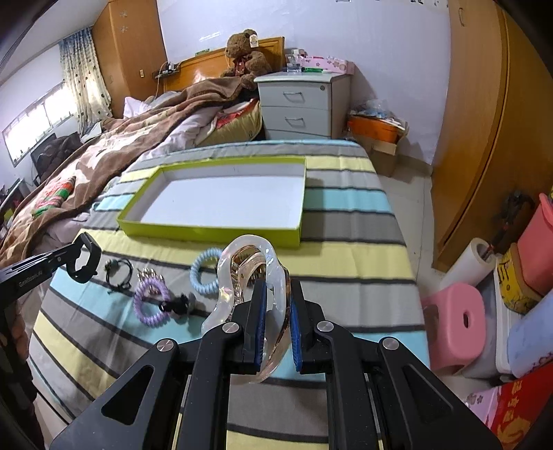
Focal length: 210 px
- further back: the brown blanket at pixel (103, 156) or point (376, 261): brown blanket at pixel (103, 156)
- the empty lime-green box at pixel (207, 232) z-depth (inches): 9.2
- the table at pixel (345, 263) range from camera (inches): 8.5
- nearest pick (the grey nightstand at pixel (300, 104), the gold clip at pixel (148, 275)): gold clip
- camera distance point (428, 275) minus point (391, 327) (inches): 20.8
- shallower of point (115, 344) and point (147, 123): point (115, 344)
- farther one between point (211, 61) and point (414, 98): point (211, 61)
